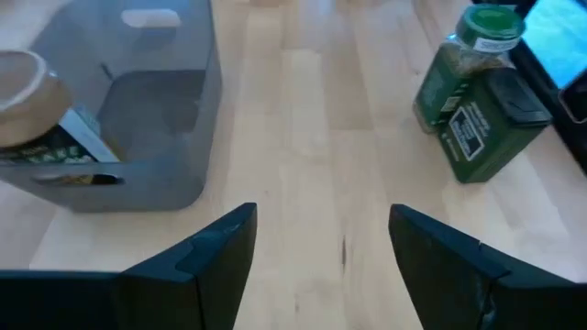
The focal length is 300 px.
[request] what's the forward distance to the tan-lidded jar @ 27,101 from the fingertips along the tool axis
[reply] 7.0 cm
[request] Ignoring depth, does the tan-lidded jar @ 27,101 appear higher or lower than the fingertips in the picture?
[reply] Higher
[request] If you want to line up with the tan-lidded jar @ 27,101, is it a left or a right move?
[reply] Left
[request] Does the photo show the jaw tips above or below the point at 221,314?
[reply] Above
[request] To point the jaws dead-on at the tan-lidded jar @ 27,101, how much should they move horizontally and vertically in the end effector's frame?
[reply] 16.1 cm left and 3.5 cm up
